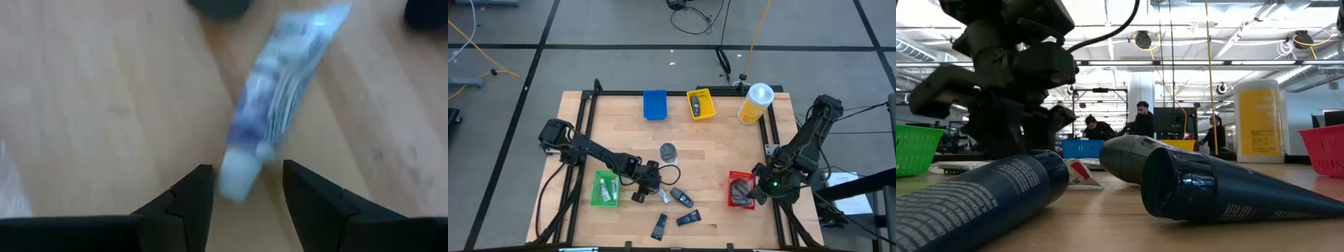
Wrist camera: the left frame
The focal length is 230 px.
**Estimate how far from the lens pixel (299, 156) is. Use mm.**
Depth: 111 millimeters.

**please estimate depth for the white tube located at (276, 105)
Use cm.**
9.6 centimeters or so.

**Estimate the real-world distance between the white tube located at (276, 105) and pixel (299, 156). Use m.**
Close to 0.031 meters.

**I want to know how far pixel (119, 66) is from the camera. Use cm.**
That's 11.5 centimeters.

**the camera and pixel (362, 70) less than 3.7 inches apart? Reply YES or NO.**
NO.

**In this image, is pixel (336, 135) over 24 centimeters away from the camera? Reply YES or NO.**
NO.

